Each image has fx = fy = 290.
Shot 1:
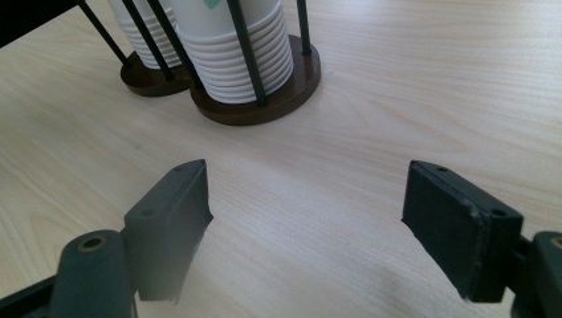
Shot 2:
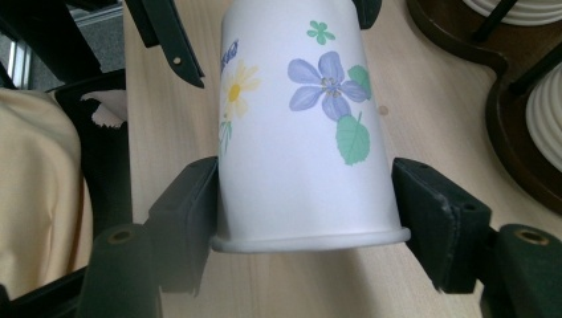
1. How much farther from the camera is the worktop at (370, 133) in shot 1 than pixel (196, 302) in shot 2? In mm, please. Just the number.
44
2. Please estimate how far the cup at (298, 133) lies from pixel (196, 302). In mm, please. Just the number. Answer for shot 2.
115
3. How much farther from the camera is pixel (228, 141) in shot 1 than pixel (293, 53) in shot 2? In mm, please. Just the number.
133
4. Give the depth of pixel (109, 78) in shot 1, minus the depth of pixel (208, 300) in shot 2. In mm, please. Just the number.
156
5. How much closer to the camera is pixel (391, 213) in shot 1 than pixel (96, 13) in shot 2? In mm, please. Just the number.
947
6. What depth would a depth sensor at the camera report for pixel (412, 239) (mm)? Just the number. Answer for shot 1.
138
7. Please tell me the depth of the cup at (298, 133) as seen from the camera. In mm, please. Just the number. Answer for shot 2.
65
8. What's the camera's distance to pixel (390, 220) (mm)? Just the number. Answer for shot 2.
67
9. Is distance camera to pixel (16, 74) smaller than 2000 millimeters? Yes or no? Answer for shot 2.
Yes
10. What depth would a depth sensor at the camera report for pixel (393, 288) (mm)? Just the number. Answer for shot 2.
133
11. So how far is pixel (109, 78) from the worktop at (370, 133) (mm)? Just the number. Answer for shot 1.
267
